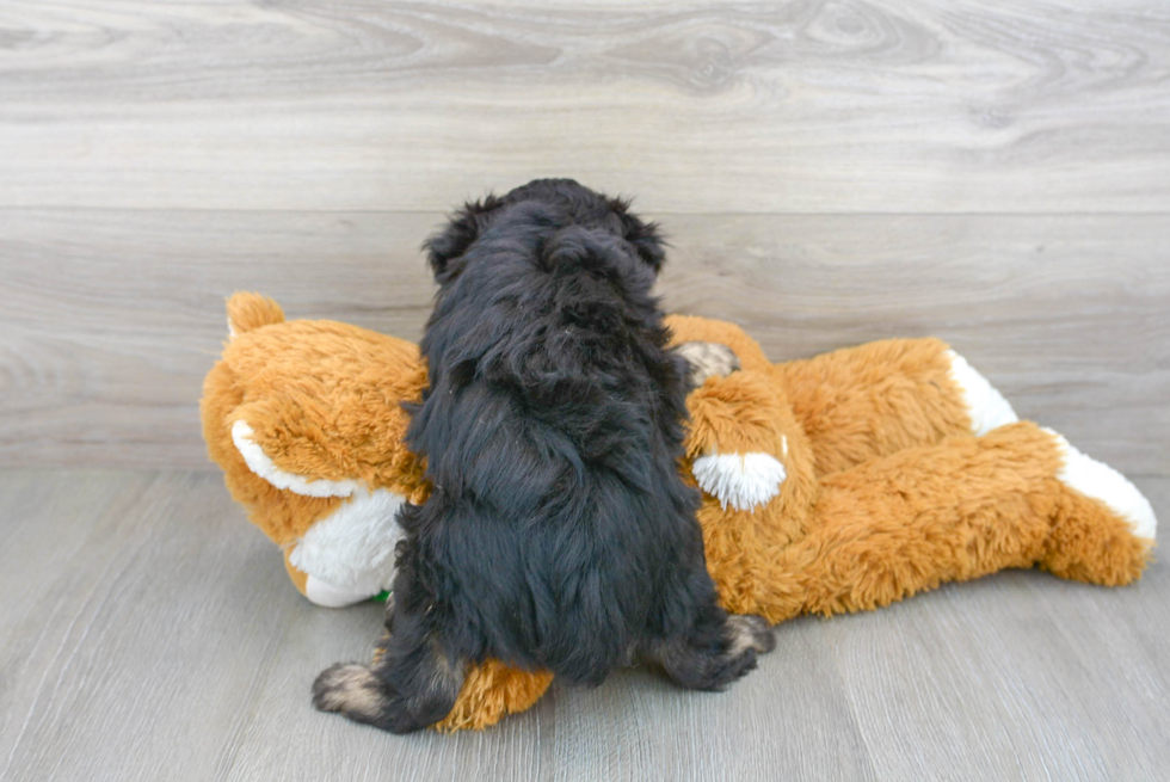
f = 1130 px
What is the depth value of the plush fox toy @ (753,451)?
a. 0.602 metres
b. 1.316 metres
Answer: a
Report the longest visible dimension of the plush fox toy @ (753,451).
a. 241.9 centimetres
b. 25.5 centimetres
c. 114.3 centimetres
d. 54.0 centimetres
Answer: d
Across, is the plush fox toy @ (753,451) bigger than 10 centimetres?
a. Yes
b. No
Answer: a
